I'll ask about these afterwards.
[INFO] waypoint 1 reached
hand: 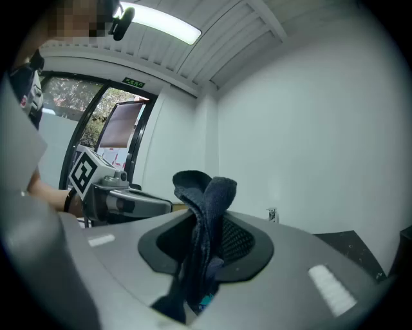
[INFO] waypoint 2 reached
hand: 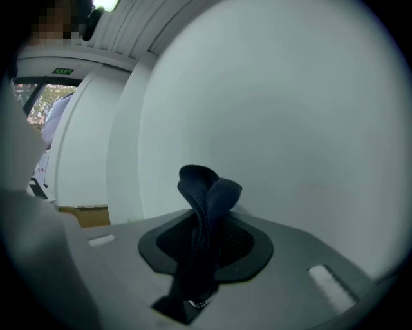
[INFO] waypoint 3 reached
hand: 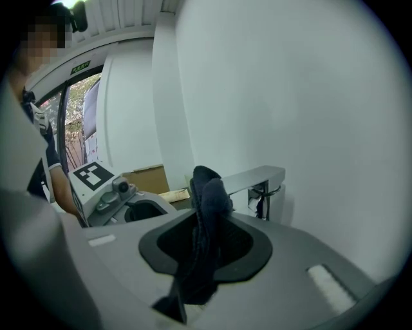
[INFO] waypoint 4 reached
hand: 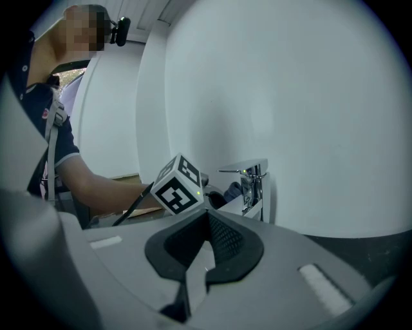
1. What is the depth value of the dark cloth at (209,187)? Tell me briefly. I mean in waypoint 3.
About 100 millimetres.
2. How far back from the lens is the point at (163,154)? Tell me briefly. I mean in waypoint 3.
Roughly 552 millimetres from the viewpoint.
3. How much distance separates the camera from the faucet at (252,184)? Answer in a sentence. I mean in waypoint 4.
It's about 150 millimetres away.
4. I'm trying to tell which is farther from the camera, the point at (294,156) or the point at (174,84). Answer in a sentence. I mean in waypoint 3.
The point at (174,84) is further away.
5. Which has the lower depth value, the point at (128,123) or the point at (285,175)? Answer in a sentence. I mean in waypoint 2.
The point at (285,175) is nearer the lens.
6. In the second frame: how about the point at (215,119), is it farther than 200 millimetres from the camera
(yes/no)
no
